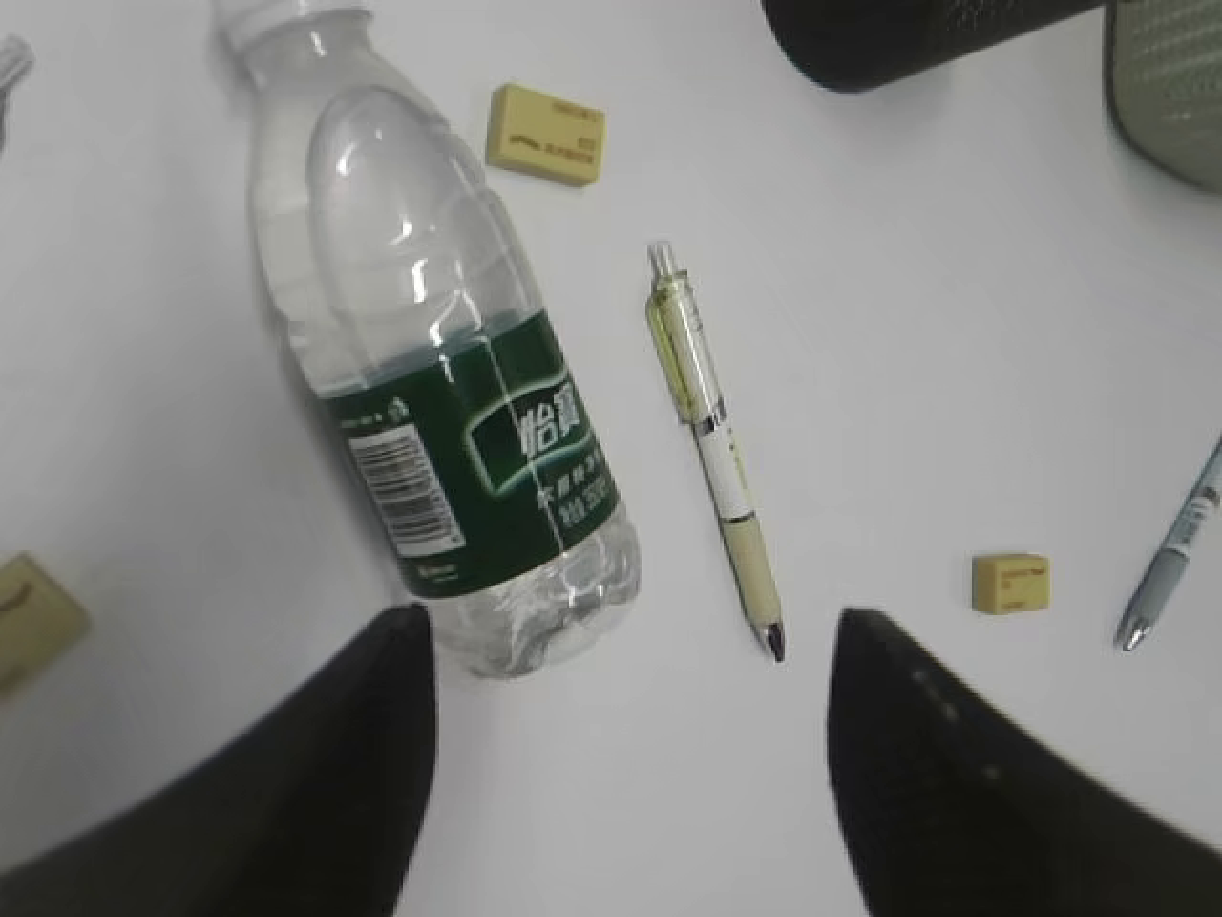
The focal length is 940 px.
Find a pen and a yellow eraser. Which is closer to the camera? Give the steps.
Pen: pixel (676, 323), depth ≈ 29.1 cm
Yellow eraser: pixel (541, 134), depth ≈ 26.2 cm
Compare the depths: 26.2 < 29.1
Answer: yellow eraser
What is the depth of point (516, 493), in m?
0.211
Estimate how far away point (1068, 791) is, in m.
0.078
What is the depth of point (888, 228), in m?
0.350
